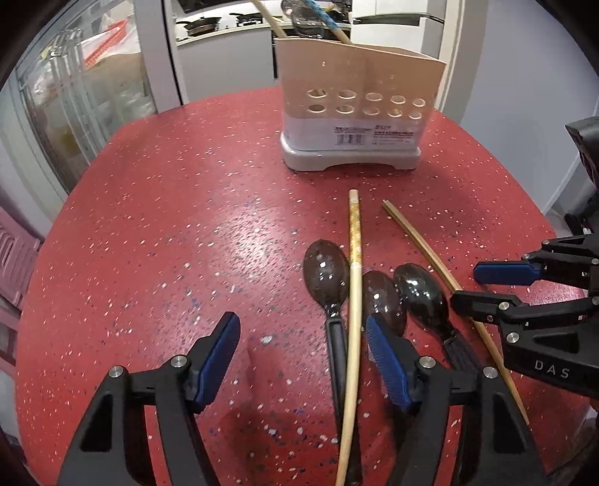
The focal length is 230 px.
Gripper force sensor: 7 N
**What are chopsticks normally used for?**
Picking up and eating food

**Range to point (x=126, y=354)?**
120mm.

**Which is closer to the camera if you compare point (x=259, y=447) and the beige utensil holder at (x=352, y=104)?**
Point (x=259, y=447).

**Between point (x=188, y=362) and the red speckled table at (x=168, y=224), which is at greater depth?**
The red speckled table at (x=168, y=224).

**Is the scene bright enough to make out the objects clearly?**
Yes, the scene is well lit, with a glare spot on the tabletop.

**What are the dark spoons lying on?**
The red speckled table

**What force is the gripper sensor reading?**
The gripper force sensor reads 7 N.

